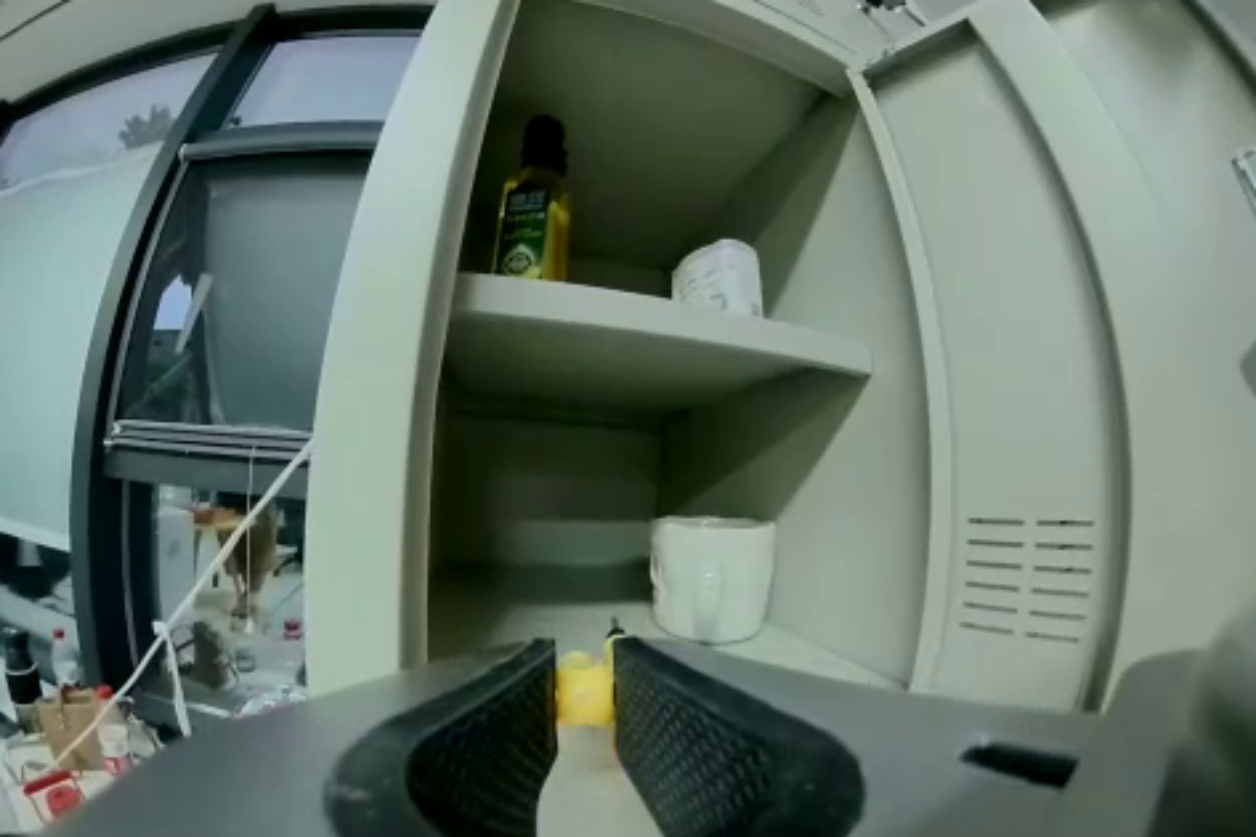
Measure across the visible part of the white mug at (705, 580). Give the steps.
True size ≈ 9.2 cm
Endpoints: (651, 580), (771, 580)
Apparent size = 771 − 651 = 120 px
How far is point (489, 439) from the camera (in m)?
0.531
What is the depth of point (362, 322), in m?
0.115
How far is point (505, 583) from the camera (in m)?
0.428
